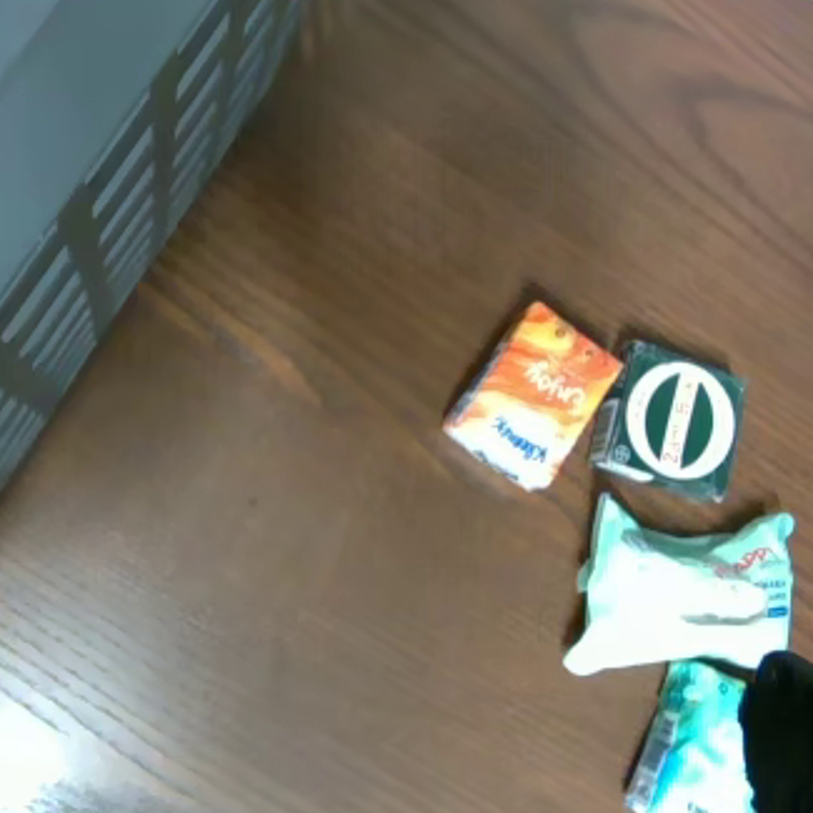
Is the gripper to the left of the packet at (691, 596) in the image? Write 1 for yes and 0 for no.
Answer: 1
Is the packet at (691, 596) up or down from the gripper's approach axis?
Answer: down
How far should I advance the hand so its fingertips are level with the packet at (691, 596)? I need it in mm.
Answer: about 223 millimeters
